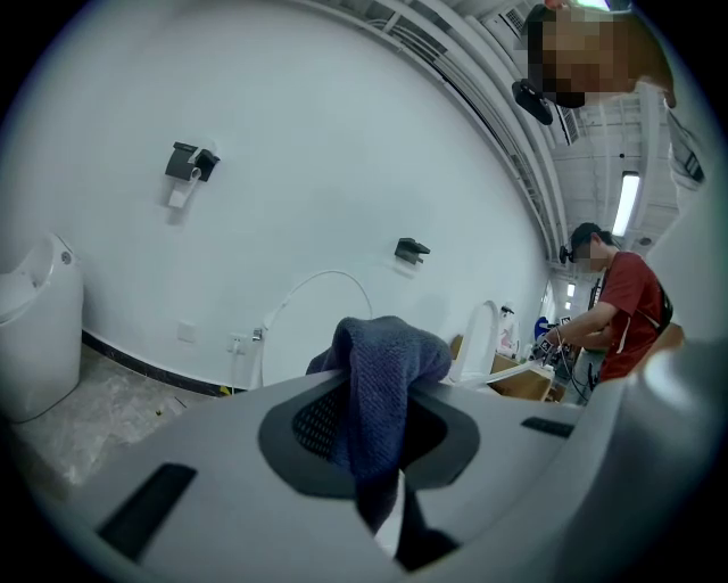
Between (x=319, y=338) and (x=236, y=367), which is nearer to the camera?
(x=319, y=338)

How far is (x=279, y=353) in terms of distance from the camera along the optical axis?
0.44 meters

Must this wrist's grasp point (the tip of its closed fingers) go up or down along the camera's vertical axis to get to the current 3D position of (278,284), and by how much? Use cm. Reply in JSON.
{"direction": "up", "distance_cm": 7.3}

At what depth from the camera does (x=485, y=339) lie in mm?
1004

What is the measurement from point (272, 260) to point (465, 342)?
109.5 centimetres

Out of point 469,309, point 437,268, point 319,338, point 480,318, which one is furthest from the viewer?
point 469,309

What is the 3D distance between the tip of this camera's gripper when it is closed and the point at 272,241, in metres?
0.71

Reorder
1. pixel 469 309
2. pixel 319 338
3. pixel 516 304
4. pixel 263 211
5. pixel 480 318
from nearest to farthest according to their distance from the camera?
pixel 319 338, pixel 263 211, pixel 480 318, pixel 469 309, pixel 516 304

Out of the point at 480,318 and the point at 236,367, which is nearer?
the point at 236,367

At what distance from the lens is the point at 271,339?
1.404 ft

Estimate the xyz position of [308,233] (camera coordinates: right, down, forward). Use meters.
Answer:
(-0.241, -0.238, 0.709)

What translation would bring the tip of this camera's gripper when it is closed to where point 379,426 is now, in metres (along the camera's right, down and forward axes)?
(-0.001, 0.009, -0.044)

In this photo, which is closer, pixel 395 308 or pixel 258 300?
pixel 258 300

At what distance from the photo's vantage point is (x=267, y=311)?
689 mm

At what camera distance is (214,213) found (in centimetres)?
51.8

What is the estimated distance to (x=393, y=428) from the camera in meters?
0.07

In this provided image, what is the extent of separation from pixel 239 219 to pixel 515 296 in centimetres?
310.4

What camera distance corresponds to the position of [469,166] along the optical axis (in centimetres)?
110.5

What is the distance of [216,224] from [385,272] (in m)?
0.81

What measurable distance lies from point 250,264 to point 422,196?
99.2 centimetres

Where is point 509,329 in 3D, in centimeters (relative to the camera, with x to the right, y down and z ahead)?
(204.9, 58.3, 198.0)

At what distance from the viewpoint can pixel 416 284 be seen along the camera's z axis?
104.3cm

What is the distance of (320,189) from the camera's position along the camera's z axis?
0.69 meters

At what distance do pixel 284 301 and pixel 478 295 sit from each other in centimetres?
162.2

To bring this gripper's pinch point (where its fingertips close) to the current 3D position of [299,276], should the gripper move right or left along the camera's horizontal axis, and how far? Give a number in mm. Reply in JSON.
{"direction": "left", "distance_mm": 291}

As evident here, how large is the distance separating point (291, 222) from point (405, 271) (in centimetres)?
65.6

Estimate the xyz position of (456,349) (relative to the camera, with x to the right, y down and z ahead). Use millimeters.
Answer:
(769, 504, 1288)
